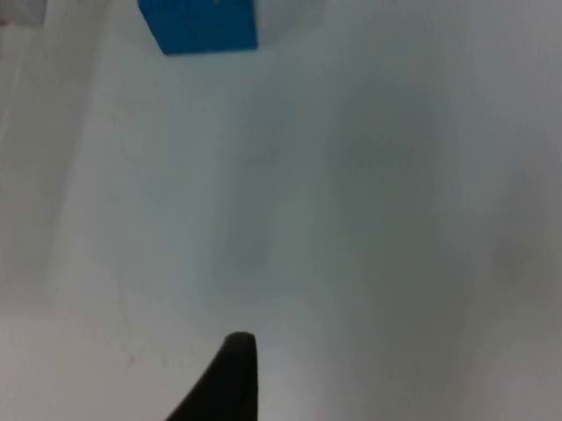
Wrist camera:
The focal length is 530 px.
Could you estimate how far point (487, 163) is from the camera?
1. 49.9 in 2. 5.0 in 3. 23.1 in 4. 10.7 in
4
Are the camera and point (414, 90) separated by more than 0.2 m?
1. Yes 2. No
1
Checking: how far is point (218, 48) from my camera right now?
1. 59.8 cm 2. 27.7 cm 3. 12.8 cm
2
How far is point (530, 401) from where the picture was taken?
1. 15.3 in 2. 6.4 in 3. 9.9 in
3
